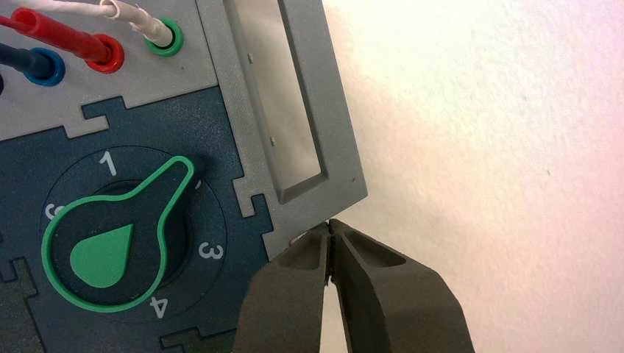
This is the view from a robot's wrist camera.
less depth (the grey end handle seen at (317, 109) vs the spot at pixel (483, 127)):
the grey end handle seen at (317, 109)
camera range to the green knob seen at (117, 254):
4.9 inches
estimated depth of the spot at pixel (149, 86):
5.1 inches
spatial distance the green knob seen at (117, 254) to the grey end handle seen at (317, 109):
4.0 inches
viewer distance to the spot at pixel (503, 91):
8.8 inches
